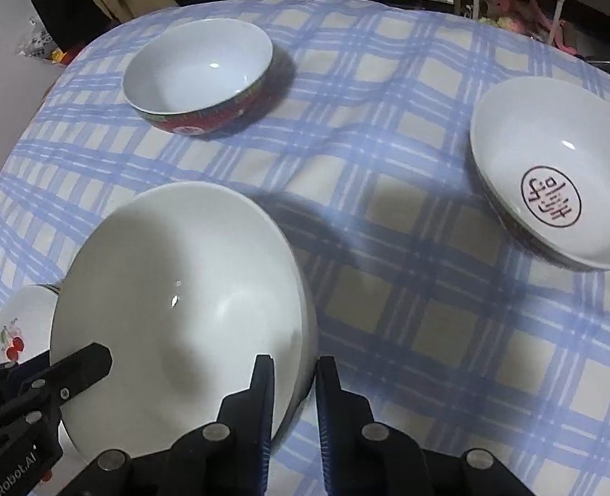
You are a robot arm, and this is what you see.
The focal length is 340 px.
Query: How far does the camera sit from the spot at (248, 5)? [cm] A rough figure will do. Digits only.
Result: 31
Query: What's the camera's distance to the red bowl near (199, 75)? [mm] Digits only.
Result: 253
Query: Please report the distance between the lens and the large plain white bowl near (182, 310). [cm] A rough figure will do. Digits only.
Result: 18
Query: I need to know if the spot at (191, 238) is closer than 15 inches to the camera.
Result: yes
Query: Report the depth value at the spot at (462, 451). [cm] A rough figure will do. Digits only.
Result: 14
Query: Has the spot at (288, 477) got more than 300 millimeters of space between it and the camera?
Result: no
